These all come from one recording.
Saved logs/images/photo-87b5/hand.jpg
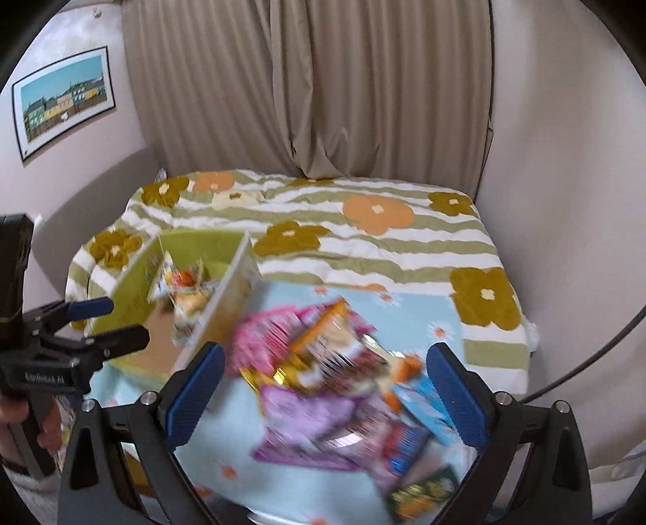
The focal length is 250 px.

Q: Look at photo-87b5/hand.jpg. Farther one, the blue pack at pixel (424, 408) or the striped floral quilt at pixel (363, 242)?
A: striped floral quilt
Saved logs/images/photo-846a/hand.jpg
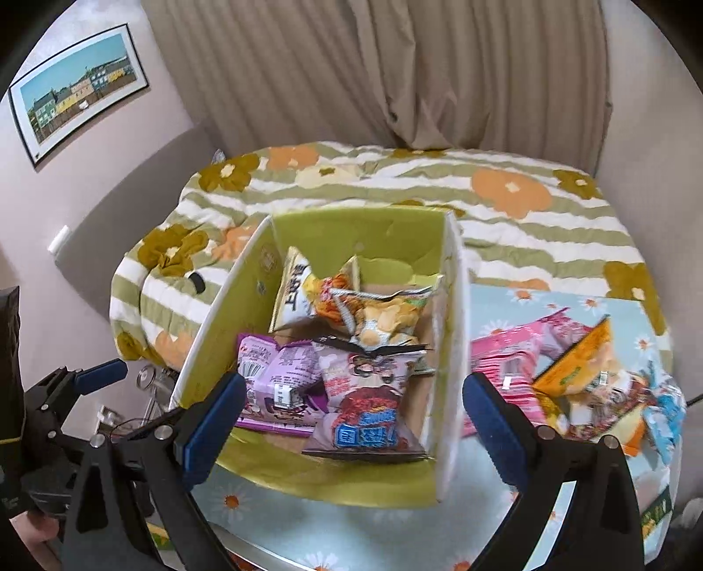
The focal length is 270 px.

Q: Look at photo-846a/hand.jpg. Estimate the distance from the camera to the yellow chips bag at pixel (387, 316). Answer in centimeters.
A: 27.6
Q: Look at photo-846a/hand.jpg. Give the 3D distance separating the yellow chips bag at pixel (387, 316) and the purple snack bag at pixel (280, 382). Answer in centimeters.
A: 12.6
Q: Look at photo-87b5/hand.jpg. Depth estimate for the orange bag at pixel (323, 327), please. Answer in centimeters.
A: 32.3
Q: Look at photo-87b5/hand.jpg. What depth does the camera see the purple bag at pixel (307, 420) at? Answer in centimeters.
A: 24.7
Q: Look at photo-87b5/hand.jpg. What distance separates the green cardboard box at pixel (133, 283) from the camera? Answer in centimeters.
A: 41.7
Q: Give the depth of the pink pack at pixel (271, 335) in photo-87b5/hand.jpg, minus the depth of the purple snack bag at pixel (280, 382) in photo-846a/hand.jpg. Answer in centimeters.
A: 10.1
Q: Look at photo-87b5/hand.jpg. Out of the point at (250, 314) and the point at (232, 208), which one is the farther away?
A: point at (232, 208)
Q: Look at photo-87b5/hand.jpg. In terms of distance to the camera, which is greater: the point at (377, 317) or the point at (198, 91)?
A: point at (198, 91)
